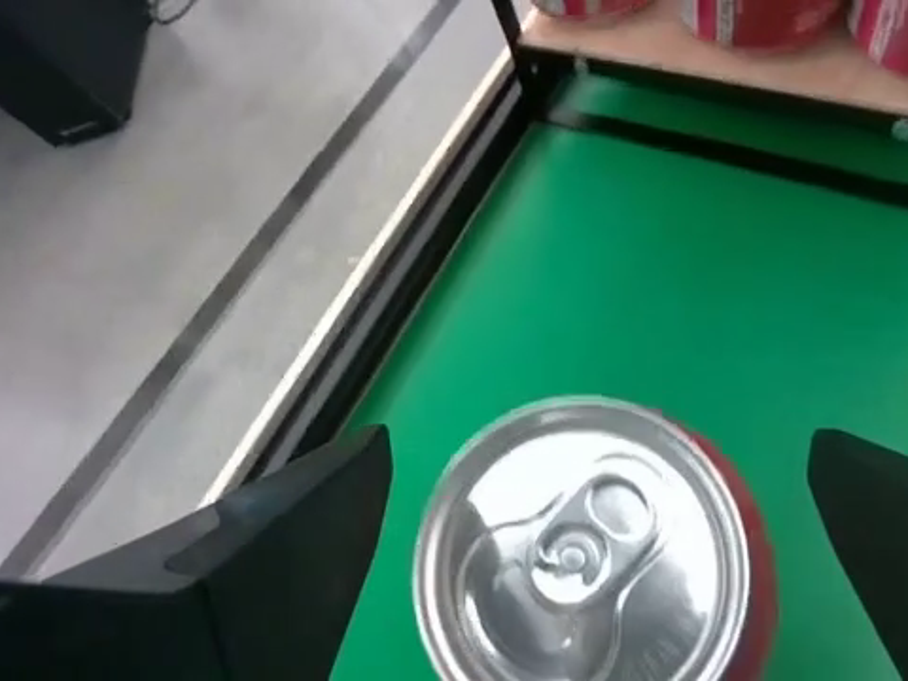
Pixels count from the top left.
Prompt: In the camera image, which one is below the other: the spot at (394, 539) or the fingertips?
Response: The spot at (394, 539).

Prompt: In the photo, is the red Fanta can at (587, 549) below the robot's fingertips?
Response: Yes.

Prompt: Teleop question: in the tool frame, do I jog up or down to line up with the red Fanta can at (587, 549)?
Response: Down.

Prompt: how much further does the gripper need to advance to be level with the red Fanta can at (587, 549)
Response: 9 mm.

